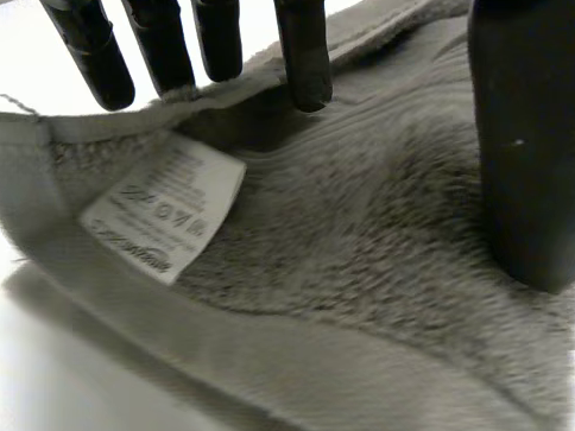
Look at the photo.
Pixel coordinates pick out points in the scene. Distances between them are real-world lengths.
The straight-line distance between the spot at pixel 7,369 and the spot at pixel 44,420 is 2.5 cm.
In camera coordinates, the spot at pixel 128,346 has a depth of 14.8 cm.
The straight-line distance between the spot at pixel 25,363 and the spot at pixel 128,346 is 3.3 cm.
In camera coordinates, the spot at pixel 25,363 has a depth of 14.9 cm.
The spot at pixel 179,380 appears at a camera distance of 13.8 cm.
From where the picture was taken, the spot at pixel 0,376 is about 14.7 cm away.
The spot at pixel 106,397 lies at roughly 13.8 cm from the camera.
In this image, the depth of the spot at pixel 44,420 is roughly 13.5 cm.
